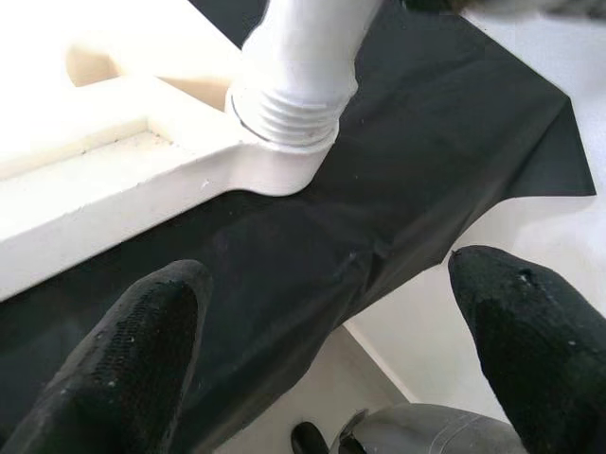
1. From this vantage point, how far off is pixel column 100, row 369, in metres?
Looks like 0.06 metres.
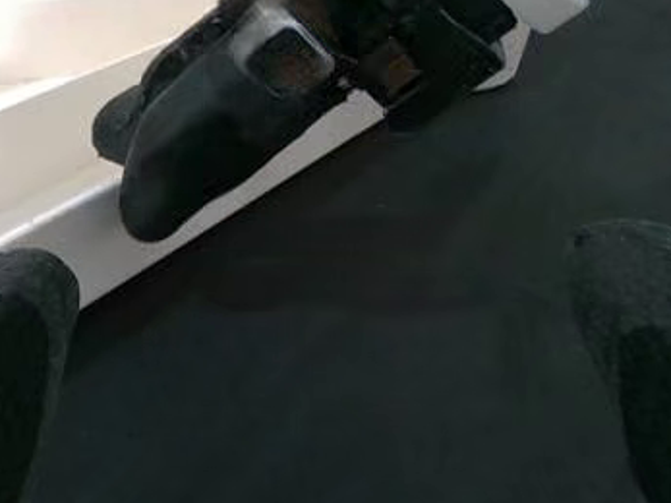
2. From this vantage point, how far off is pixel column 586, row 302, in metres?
Looks like 0.10 metres.
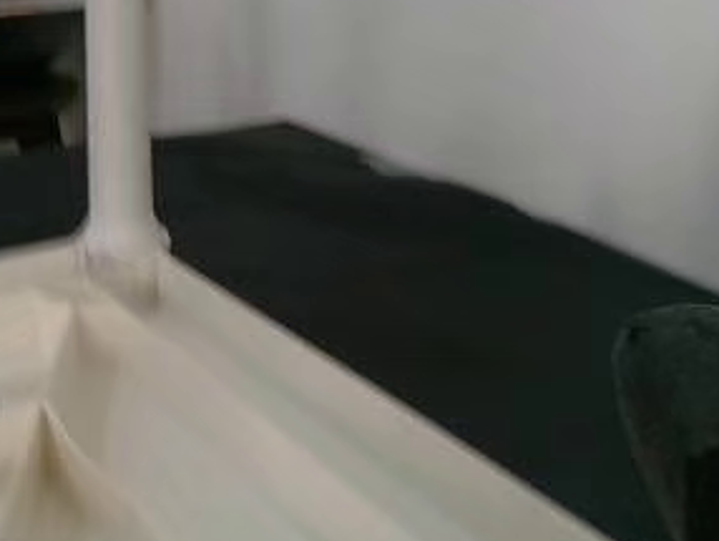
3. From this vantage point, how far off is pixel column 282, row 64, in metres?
Looks like 1.00 metres.
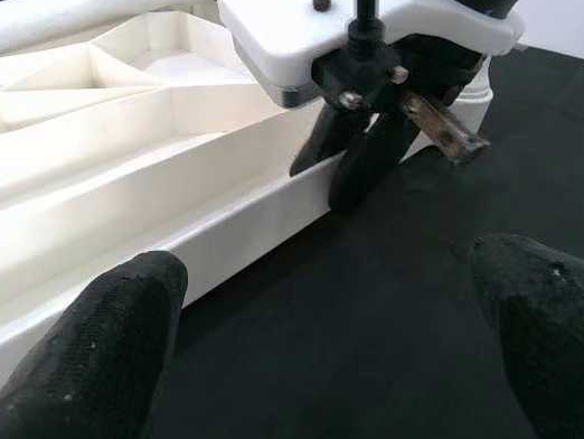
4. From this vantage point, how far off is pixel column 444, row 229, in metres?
Looks like 0.27 metres.
